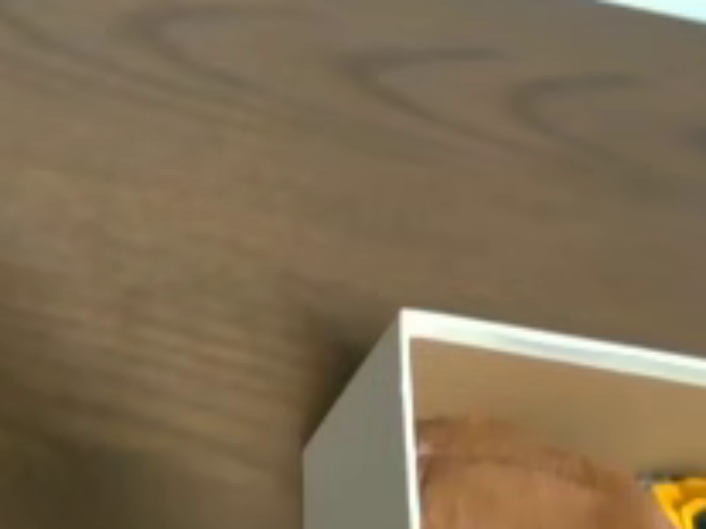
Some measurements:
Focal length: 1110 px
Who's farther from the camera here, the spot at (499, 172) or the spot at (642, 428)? the spot at (499, 172)
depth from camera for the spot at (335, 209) 0.529 metres
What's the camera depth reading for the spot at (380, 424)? 0.360 metres
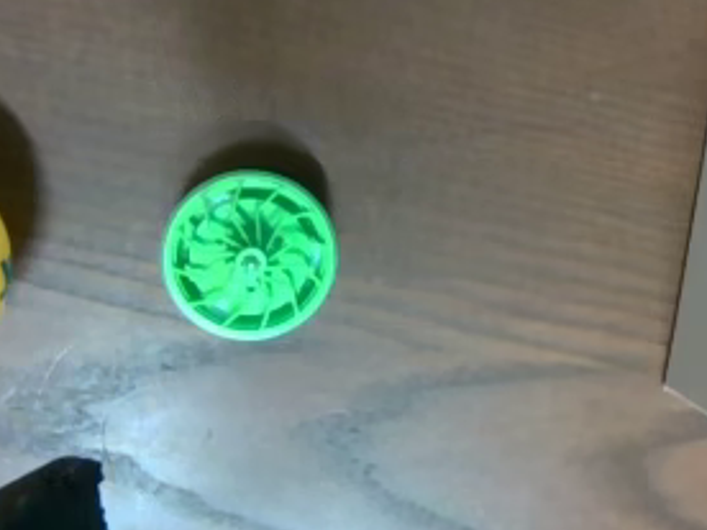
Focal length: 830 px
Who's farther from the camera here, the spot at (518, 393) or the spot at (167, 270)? the spot at (518, 393)
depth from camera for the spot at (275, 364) 0.291 metres
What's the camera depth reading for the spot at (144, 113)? 0.274 metres
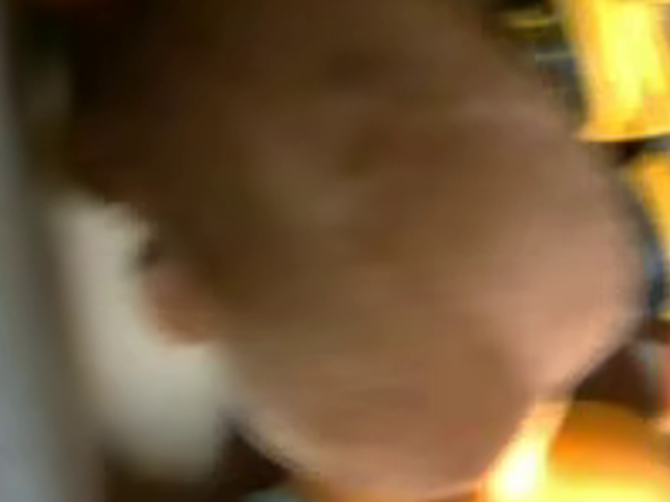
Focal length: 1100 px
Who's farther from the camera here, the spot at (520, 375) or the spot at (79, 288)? the spot at (79, 288)
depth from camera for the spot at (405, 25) 0.173 metres
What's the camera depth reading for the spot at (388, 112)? 0.169 metres
